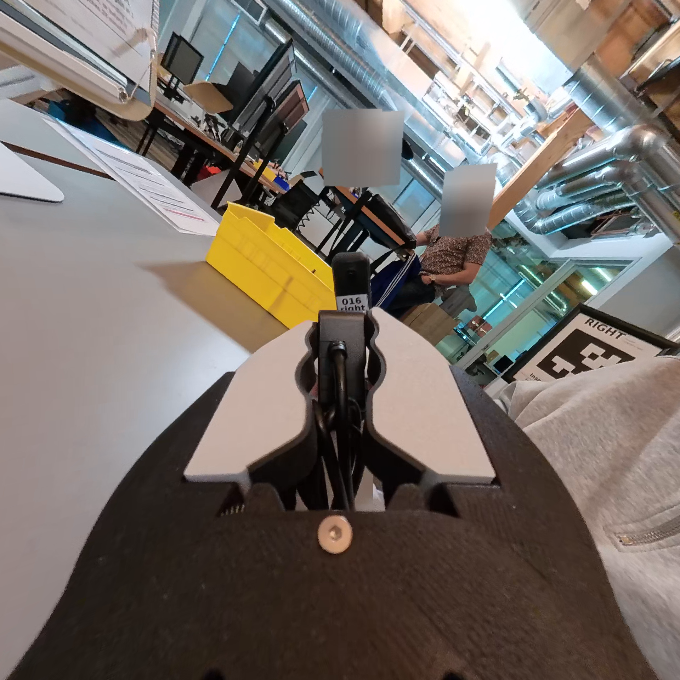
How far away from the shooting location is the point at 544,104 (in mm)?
2448

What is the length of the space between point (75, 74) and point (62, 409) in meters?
0.289

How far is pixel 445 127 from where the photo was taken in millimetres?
4048

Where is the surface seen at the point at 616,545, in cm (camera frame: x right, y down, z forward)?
(24.2, 17.9, 24.9)

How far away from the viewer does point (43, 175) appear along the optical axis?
350mm

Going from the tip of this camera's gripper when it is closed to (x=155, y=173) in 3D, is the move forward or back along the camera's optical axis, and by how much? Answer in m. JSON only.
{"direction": "forward", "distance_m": 0.514}

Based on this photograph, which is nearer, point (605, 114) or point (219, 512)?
point (219, 512)

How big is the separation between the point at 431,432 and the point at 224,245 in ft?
1.542

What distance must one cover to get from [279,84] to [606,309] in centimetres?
312.5

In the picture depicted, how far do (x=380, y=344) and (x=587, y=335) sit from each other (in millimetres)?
976

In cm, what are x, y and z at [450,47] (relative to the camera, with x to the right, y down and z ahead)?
(123.6, -326.5, 318.6)

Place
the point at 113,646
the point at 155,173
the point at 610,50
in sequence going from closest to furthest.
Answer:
the point at 113,646
the point at 155,173
the point at 610,50

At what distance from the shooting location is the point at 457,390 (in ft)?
0.283

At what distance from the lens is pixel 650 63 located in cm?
200.9

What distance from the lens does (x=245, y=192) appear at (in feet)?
4.740

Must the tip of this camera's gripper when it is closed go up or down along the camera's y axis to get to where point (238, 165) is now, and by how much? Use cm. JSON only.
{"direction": "up", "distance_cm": 67.8}

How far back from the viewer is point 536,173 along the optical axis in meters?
2.575

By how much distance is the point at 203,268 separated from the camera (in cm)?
45.5

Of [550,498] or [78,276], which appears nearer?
[550,498]

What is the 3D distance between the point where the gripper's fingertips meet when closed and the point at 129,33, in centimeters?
40.1

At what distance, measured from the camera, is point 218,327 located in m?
0.357

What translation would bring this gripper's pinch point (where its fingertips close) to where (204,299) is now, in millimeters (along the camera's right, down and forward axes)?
(-181, -46, 240)

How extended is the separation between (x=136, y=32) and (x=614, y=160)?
2935mm

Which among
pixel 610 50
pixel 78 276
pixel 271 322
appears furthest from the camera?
pixel 610 50

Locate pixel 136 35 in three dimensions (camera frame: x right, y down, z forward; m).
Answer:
(-0.214, -0.320, 0.300)

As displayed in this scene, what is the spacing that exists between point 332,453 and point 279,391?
36 millimetres

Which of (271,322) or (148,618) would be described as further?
(271,322)
